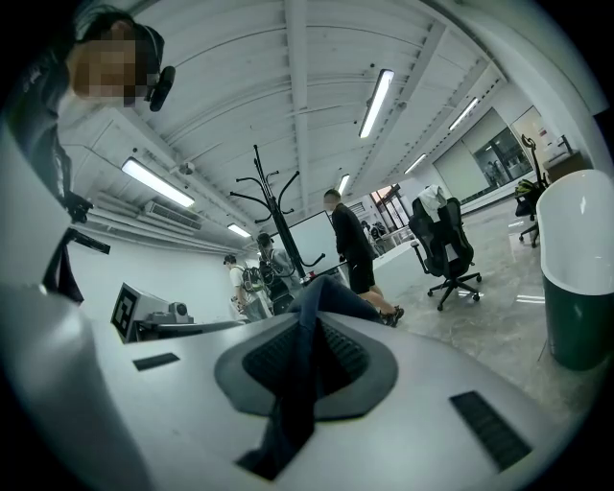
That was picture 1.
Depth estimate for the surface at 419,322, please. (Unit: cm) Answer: Approximately 116 centimetres.
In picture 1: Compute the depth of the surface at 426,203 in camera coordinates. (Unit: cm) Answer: Approximately 105 centimetres.
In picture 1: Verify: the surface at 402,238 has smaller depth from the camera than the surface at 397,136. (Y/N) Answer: N.
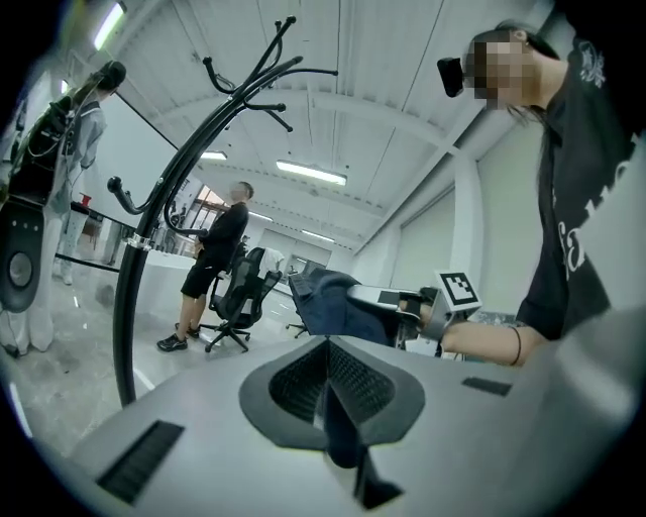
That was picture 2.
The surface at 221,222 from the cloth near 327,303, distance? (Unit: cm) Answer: Approximately 151 centimetres.
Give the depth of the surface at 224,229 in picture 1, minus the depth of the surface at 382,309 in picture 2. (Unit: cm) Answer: 366 centimetres.
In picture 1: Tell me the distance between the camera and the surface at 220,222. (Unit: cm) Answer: Approximately 351 centimetres.
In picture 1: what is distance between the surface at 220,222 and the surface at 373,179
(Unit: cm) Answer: Approximately 500 centimetres.
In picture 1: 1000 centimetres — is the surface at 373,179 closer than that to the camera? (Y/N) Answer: Y.
